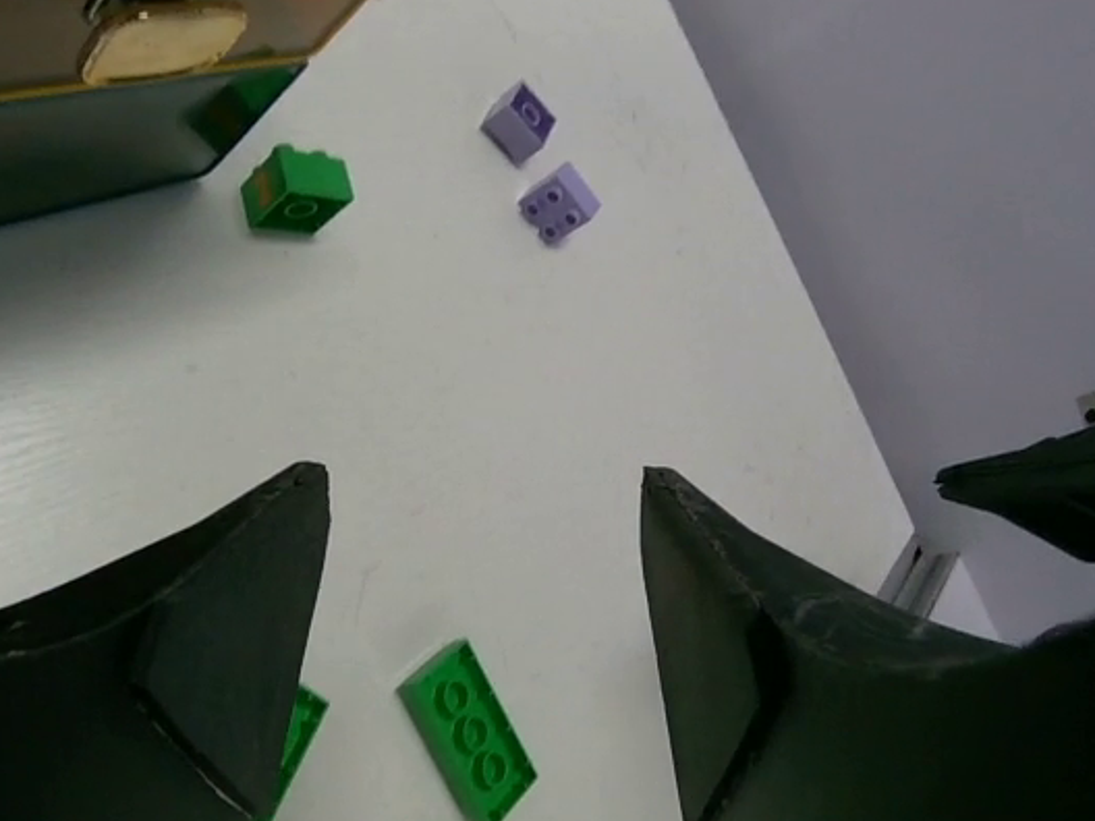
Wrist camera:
Say how far the green lego at (448, 695) is from the lavender brick at (517, 123). Give it in cm. Tell me briefly. Roughly 30.4 cm in a straight line.
How wide does the hand have to open to take the lavender brick at (517, 123) (cm)? Tell me briefly. It's about 3.7 cm across.
Need to know how long the green lego at (448, 695) is before moving on. Give it in cm. Tell me briefly. Best guess, 6.8 cm.
For the lavender brick at (517, 123) and the green lego at (448, 695), which is farther from the camera? Tell me briefly. the lavender brick
